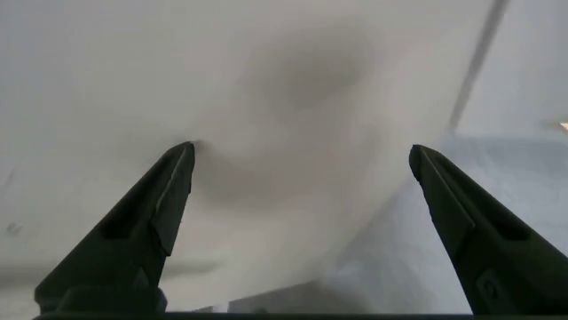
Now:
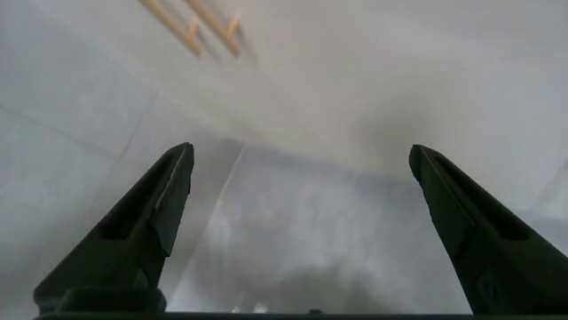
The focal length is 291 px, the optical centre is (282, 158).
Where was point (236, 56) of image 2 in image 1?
out of view
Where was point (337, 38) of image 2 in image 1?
out of view
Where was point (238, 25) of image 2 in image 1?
out of view
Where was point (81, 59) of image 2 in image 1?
out of view
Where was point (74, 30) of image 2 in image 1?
out of view
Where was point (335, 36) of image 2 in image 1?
out of view
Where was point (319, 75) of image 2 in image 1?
out of view
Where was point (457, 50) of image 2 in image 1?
out of view
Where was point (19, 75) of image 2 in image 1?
out of view
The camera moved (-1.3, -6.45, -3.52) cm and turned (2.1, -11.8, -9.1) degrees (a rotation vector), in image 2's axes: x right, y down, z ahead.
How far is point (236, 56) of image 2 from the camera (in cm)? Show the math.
Match in image 1: out of view, so can't triangulate
Estimated depth ≈ 40.4 cm
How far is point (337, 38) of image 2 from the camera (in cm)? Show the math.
Match in image 1: out of view, so can't triangulate
Estimated depth ≈ 28.4 cm
